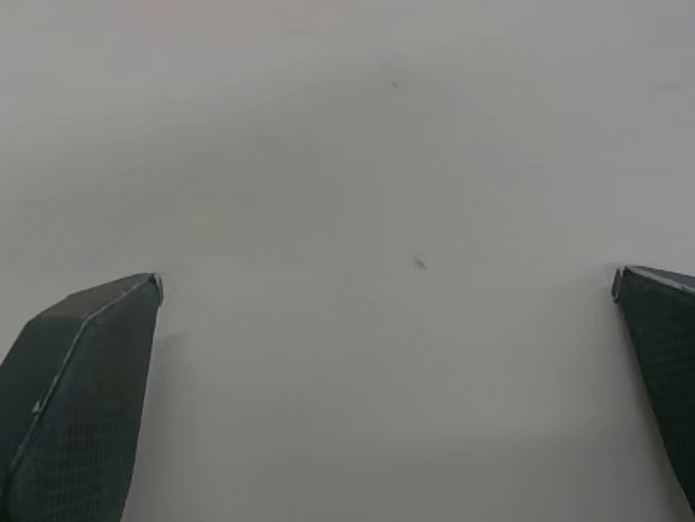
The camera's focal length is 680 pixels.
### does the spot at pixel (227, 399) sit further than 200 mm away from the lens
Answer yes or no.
No.

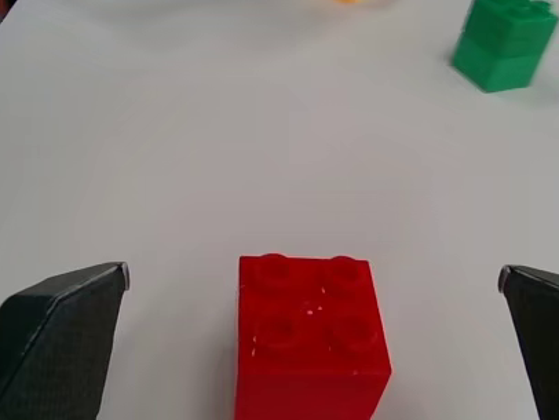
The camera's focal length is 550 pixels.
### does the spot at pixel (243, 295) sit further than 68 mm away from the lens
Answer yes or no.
Yes.

